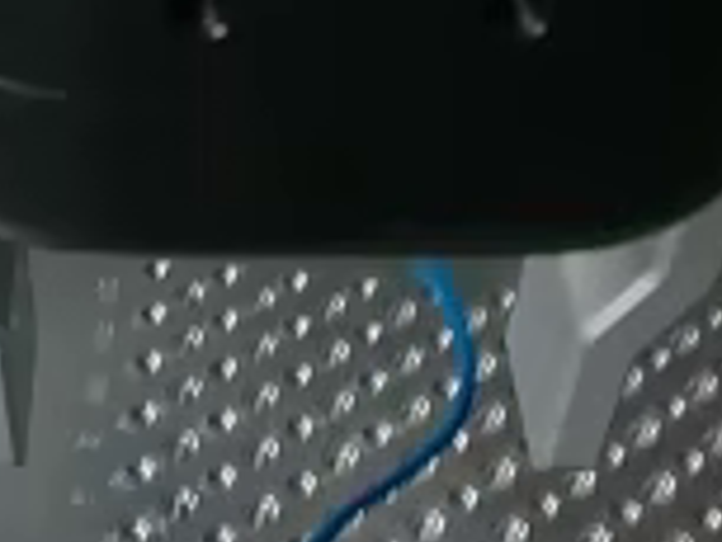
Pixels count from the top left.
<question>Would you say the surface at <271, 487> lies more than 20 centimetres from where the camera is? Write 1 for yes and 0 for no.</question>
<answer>1</answer>
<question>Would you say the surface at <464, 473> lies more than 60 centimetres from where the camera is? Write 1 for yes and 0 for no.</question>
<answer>0</answer>
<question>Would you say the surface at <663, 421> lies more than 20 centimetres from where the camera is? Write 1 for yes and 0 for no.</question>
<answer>1</answer>
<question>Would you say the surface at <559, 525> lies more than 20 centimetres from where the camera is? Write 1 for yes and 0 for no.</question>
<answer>1</answer>
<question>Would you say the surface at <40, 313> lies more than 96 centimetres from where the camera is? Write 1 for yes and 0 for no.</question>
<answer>0</answer>
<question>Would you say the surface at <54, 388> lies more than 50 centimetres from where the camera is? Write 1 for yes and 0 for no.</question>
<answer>0</answer>
